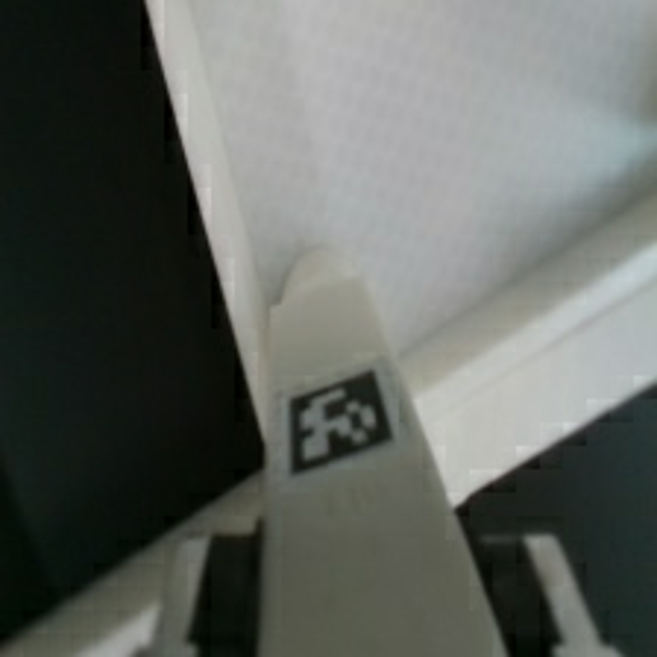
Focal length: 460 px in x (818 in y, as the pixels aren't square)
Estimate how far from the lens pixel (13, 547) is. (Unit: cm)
~19.3 centimetres.
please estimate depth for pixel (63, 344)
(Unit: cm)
~18.0 centimetres.
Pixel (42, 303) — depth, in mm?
~177 millimetres.
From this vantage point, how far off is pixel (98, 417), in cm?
~18.5 centimetres.
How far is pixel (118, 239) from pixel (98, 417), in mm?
~43 millimetres.
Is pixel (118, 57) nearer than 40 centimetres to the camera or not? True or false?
True.
